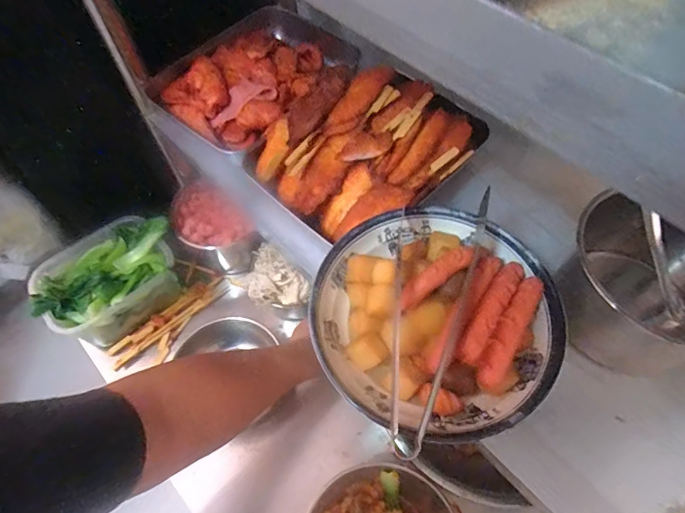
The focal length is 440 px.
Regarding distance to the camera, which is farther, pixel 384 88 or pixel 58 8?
pixel 58 8

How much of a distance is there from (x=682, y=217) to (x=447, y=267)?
0.26 m

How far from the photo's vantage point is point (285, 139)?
49.6 centimetres

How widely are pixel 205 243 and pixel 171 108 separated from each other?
0.691 feet

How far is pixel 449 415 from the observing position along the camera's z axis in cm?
35.4

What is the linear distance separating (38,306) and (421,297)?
0.55 meters

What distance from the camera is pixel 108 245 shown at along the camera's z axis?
0.69 metres

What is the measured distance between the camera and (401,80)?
1.688 feet

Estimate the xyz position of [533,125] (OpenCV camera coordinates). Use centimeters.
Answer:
(6.4, -4.4, 14.8)

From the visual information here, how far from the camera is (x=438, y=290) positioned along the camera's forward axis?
385 millimetres

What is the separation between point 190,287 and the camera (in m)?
0.73

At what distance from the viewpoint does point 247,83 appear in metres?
0.57

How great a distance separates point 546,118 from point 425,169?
13.38 inches

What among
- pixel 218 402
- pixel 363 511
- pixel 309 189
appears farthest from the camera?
pixel 363 511

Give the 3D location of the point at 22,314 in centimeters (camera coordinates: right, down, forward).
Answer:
(-110.9, 20.1, 151.9)

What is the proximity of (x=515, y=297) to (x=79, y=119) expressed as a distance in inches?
36.30

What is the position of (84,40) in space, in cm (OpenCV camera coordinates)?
(-40.3, -33.8, 68.7)

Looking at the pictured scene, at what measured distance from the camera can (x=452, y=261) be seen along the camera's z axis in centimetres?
38.0

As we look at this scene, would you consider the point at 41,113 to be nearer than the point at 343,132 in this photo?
No

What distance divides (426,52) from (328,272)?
25.6 cm

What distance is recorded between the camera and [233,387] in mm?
420

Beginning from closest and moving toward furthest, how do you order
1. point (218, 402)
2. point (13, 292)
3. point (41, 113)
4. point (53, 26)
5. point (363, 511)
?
point (218, 402)
point (363, 511)
point (53, 26)
point (41, 113)
point (13, 292)

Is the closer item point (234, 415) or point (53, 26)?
point (234, 415)
